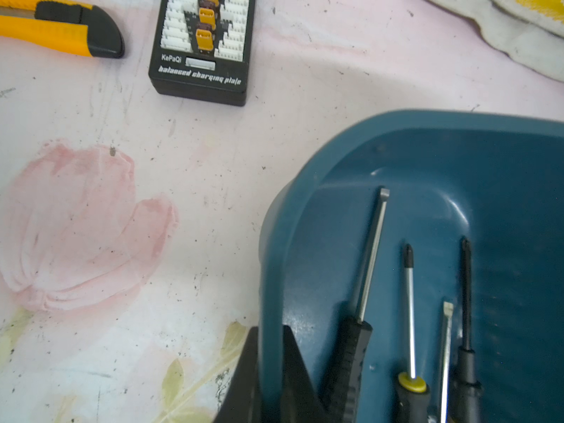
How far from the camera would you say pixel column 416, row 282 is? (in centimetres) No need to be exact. The camera sees pixel column 416, row 282 at a depth of 16 cm.
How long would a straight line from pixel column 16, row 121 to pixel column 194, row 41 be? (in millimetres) The direct distance between pixel column 16, row 121 and pixel column 194, row 41 works out to 134 mm.
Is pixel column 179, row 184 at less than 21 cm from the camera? yep
